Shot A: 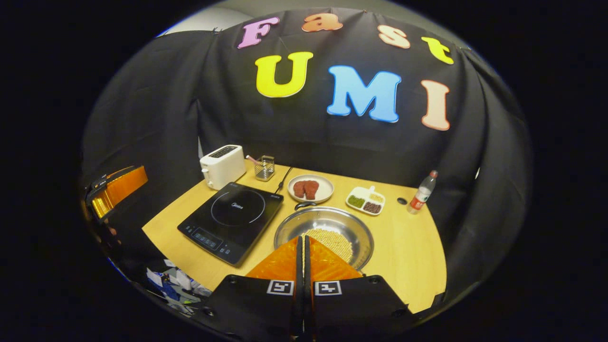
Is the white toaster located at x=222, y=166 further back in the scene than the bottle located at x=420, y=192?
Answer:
Yep
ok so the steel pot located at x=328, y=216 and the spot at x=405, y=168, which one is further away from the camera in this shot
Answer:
The spot at x=405, y=168
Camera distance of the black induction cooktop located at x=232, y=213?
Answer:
44.5 cm
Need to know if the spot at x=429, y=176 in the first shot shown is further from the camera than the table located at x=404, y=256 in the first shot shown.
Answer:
Yep
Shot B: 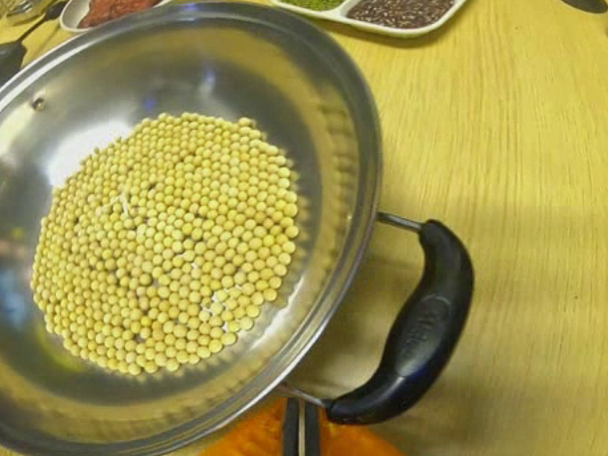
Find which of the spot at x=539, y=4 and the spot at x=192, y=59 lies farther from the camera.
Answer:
The spot at x=539, y=4
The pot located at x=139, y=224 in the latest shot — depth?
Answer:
22.0 cm
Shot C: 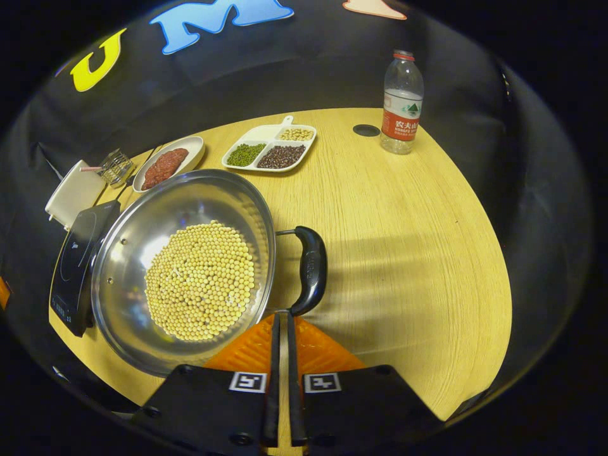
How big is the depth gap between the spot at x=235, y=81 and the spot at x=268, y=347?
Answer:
27.4 cm
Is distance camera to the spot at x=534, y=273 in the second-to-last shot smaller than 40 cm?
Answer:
Yep
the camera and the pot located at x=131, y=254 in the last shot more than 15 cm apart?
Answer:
Yep
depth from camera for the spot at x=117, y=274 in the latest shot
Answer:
18.7 cm
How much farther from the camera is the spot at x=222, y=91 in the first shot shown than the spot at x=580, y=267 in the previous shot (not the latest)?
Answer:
55.0 cm
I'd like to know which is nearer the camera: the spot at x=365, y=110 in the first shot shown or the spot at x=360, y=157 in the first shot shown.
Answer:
The spot at x=365, y=110 in the first shot shown
